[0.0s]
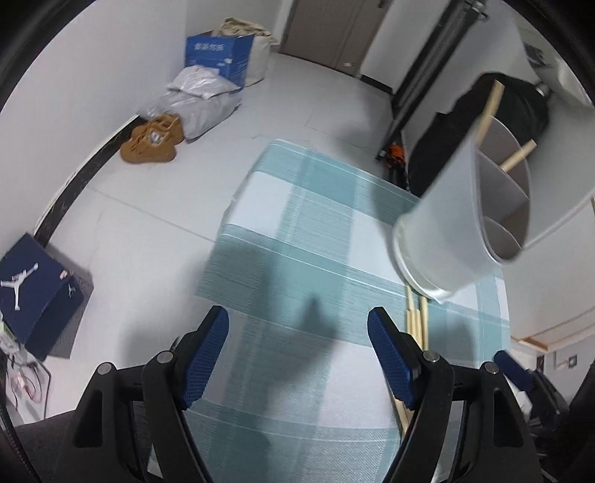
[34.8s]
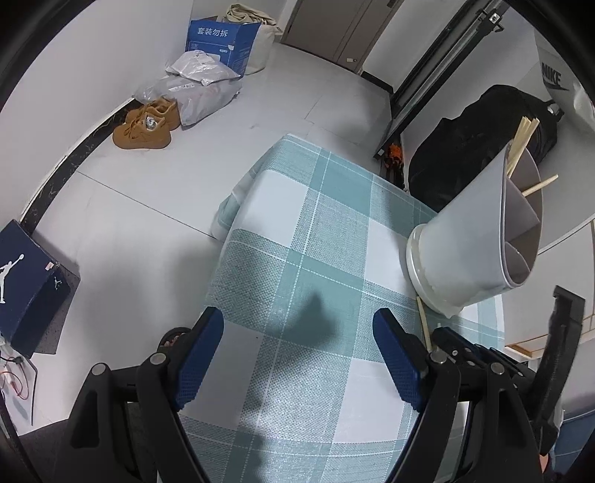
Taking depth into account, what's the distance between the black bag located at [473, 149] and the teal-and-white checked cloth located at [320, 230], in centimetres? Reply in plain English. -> Around 44 cm.
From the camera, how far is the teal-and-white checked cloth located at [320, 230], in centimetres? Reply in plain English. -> Close to 21 cm.
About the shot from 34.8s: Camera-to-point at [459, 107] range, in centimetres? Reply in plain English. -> 62 cm or so.
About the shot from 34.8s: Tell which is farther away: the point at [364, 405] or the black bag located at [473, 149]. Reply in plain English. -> the black bag located at [473, 149]
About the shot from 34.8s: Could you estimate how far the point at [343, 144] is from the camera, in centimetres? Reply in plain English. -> I'd estimate 101 cm.
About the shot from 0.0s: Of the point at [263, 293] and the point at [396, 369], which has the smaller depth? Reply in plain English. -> It's the point at [396, 369].
